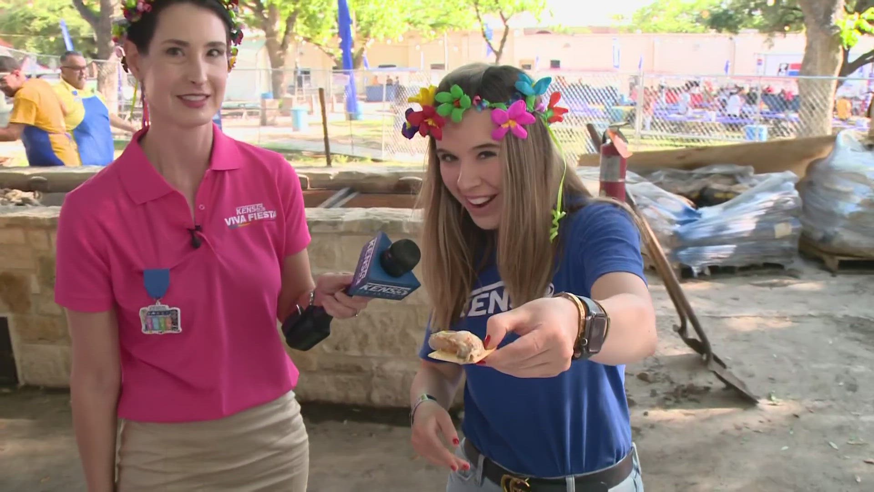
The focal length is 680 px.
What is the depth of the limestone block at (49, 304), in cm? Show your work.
Edges: (32, 310), (63, 310)
True size ≈ 18.0 cm
Size in pixels = 63 - 32 = 31 px
Depth = focal length · true size / size in pixels = 680 · 18.0 / 31 = 394.8 cm
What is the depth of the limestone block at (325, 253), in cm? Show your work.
Edges: (312, 235), (346, 271)
True size ≈ 26.6 cm
Size in pixels = √((346 - 312)² + (271 - 235)²) = 50 px
Depth = focal length · true size / size in pixels = 680 · 26.6 / 50 = 361.8 cm
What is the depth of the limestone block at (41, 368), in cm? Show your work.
Edges: (16, 365), (70, 365)
True size ≈ 32.6 cm
Size in pixels = 70 - 16 = 54 px
Depth = focal length · true size / size in pixels = 680 · 32.6 / 54 = 410.5 cm
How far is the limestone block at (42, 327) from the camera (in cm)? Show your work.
Edges: (11, 330), (67, 329)
True size ≈ 33.3 cm
Size in pixels = √((67 - 11)² + (330 - 329)²) = 56 px
Depth = focal length · true size / size in pixels = 680 · 33.3 / 56 = 404.4 cm
